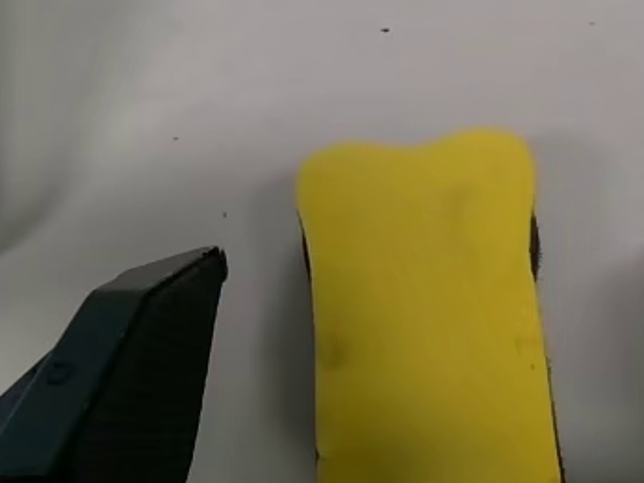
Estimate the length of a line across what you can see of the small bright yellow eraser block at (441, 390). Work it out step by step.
True span ≈ 2.8 cm
Opposite edges: (317, 392), (549, 389)
Apparent span = √((549 − 317)² + (392 − 389)²) = 232 px
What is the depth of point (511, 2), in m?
0.133
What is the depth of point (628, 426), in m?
0.100
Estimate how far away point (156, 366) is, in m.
0.076
